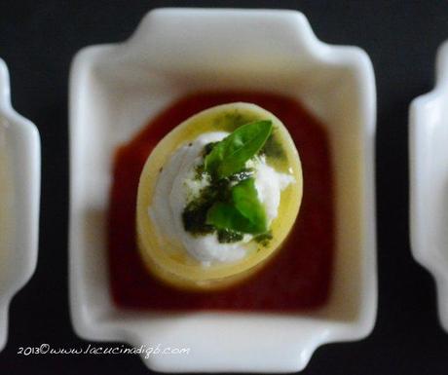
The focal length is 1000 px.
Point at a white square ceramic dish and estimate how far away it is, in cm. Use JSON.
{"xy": [172, 76], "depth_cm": 33.5}
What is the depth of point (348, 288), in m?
0.320
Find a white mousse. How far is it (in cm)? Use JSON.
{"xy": [189, 188], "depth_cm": 30.1}
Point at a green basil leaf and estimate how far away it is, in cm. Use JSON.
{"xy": [238, 148], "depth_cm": 29.5}
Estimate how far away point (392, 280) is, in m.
0.343
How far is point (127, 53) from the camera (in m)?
0.319
